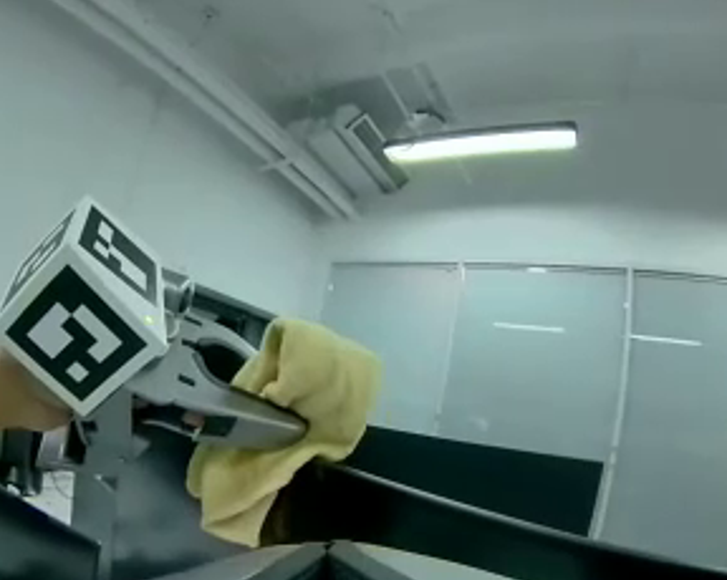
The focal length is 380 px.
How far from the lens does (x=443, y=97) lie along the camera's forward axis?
3.02 metres

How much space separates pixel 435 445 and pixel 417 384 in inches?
88.93

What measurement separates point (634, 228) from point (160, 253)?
3.20m

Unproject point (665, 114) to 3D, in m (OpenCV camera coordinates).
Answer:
(2.310, -1.423, 2.478)

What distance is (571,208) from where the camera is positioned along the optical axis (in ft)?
8.79

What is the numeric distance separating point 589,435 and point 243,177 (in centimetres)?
307.3

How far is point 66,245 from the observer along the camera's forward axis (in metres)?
0.14

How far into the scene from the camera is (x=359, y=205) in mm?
3579

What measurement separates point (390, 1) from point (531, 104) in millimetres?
1383

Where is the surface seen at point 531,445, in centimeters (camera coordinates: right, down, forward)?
(113.3, 100.1, 229.0)

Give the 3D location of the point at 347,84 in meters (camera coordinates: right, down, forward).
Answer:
(-0.116, -1.644, 2.925)

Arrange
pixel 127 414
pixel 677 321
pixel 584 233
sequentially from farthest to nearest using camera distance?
pixel 584 233 > pixel 677 321 > pixel 127 414

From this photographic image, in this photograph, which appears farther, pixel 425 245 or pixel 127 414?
pixel 425 245

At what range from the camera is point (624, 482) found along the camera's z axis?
1.94 m

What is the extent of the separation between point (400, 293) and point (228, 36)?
2.35 metres

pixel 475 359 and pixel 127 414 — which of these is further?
pixel 475 359

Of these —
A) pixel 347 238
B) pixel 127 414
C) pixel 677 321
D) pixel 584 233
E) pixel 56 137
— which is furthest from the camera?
pixel 347 238

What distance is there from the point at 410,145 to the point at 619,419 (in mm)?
2182

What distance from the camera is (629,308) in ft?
7.46

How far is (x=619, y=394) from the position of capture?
213.5 cm

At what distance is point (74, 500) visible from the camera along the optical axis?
0.60m

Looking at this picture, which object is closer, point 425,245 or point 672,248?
point 672,248

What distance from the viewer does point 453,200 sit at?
315.2 centimetres
